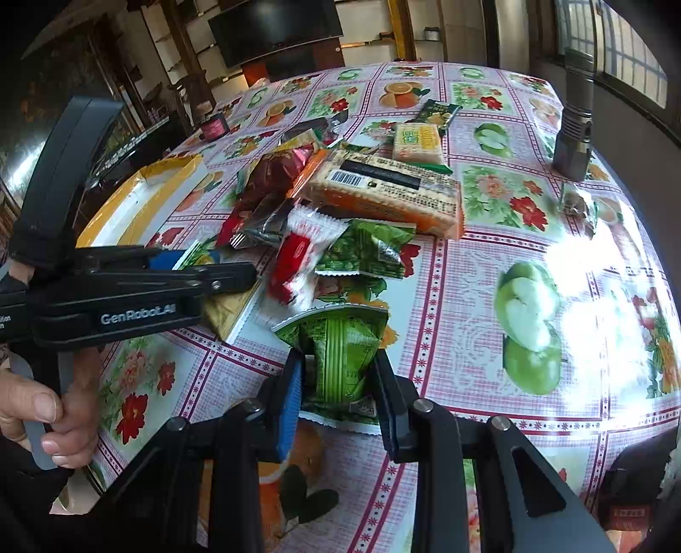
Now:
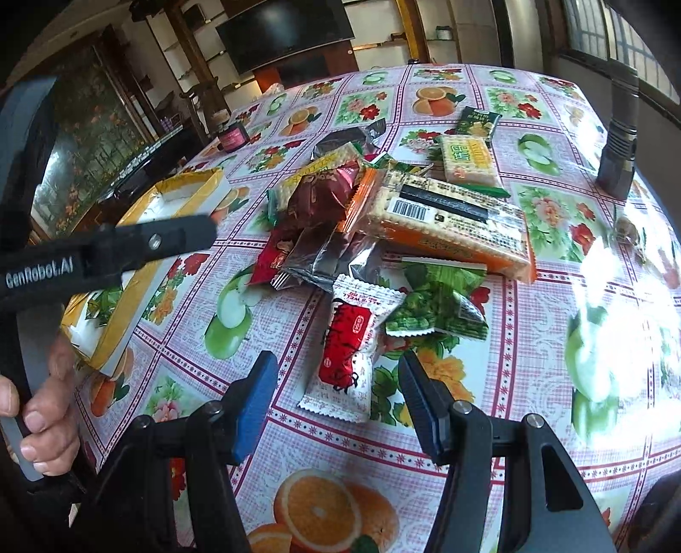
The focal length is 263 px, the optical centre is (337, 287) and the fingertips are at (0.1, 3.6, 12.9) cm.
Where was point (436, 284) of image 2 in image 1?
[357, 231]
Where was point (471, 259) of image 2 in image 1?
[401, 219]
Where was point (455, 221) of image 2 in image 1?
[386, 187]
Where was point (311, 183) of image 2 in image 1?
[268, 160]
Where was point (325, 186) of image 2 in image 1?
[279, 161]
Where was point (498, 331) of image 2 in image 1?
[425, 280]
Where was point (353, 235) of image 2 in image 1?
[300, 202]
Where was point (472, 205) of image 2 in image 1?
[406, 175]
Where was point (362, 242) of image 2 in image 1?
[308, 207]
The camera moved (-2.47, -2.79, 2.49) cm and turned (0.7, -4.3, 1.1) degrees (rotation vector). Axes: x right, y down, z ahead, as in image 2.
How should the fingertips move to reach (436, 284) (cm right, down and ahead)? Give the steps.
Same point in image 1: (357, 231)
Lens distortion: small
With the camera's turn undone = (357, 231) rotated by (-0.7, 4.3, -1.1) degrees = (376, 233)
Shift in x = 376 - 436 = -60 px
Pixels from centre = 376 - 337 = 39 px
Depth = (focal length * move right - pixels from centre * move ahead) / shift = (263 * (-2.47) - 39 * 2.49) / (-60) = (-649.61 - 97.11) / (-60) = -746.72 / (-60) = 12.4 cm
Right of the camera ~ 4.9 cm
Down from the camera ~ -0.1 cm
Offset = (right, down, depth) - fingertips = (4.9, -0.1, 12.4) - (0.1, 3.6, 12.9) = (4.8, -3.7, -0.5) cm
Between the fingers? no
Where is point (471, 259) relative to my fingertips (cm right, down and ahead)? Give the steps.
Same point in image 1: (401, 219)
Lens distortion: too large to triangulate
Depth by eye ~ 14.1 cm
Right of the camera ~ 8.0 cm
Down from the camera ~ -1.7 cm
Offset = (right, down, depth) - fingertips = (8.0, -1.7, 14.1) - (0.1, 3.6, 12.9) = (7.9, -5.3, 1.2) cm
Between the fingers? no
